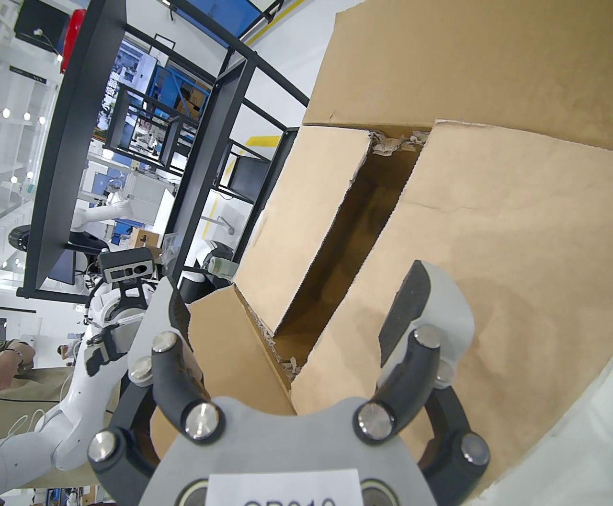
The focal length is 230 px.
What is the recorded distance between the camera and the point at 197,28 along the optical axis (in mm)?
2898

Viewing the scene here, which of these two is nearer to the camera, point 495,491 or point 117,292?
point 495,491

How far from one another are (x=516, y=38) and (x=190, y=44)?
4.279 metres

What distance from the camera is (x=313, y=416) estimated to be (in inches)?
2.42

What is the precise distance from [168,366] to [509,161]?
179 mm

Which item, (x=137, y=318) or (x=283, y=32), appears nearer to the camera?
(x=137, y=318)

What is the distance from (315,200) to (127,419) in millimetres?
208

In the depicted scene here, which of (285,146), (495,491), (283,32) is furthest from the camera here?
(283,32)

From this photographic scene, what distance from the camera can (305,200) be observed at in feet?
0.808

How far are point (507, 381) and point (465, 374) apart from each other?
0.71 inches

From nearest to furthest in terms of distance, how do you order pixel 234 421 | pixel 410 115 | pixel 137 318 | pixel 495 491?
pixel 234 421 < pixel 410 115 < pixel 495 491 < pixel 137 318

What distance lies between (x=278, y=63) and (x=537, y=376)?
285.9 centimetres

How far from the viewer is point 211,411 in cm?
6.0

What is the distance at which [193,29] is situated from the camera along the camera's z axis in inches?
113.39

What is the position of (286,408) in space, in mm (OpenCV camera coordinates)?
(-8, 135, 210)

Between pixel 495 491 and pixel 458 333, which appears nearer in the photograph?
pixel 458 333

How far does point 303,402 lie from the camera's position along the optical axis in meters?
0.198

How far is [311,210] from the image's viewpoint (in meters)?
0.237

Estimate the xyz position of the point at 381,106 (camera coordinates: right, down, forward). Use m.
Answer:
(0.072, -0.126, 0.184)

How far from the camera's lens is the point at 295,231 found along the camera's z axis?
25.3 cm

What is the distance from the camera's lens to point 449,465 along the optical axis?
0.060 metres

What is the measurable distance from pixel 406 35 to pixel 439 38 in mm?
35

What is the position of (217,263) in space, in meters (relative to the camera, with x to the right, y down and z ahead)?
(-0.284, 0.025, 0.841)
